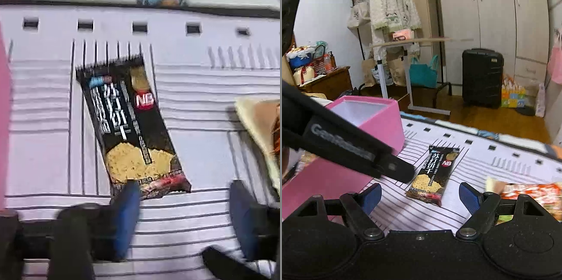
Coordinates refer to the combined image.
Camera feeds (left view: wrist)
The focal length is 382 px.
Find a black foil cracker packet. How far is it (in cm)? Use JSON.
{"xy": [131, 127], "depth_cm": 28.7}
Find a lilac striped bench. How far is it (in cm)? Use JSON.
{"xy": [277, 71], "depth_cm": 37.4}
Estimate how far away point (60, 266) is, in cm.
7.1
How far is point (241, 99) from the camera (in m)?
0.319
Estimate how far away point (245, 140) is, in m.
0.318
